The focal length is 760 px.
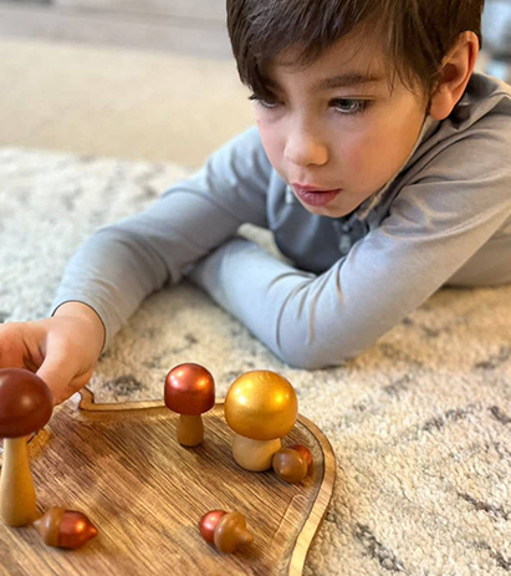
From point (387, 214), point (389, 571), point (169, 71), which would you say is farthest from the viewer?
point (169, 71)

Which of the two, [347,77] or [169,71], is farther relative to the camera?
[169,71]

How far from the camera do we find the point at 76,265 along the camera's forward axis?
2.48 ft

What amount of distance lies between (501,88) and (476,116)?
0.04 meters

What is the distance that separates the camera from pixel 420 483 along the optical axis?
60 centimetres

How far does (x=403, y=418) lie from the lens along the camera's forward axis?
26.8 inches

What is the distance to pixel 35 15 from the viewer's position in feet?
7.32

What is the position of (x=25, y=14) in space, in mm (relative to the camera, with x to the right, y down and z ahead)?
(-666, -791, 2234)

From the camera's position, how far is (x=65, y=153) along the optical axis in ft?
4.11

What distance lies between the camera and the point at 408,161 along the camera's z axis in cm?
72

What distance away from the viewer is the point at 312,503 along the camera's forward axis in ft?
1.78

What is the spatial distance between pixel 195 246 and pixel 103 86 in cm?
102

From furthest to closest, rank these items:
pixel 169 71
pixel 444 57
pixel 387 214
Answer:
pixel 169 71, pixel 387 214, pixel 444 57

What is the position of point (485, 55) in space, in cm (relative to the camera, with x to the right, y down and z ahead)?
(61, -62, 206)

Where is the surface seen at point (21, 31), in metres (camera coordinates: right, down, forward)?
(-0.68, -0.75, 2.25)

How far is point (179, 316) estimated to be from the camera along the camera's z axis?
82 centimetres

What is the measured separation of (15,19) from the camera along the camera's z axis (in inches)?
88.1

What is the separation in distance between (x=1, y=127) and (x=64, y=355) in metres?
0.94

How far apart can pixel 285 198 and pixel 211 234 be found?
0.32ft

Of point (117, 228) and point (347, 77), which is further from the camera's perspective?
point (117, 228)

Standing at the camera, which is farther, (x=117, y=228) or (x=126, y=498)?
(x=117, y=228)

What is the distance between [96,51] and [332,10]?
168 centimetres
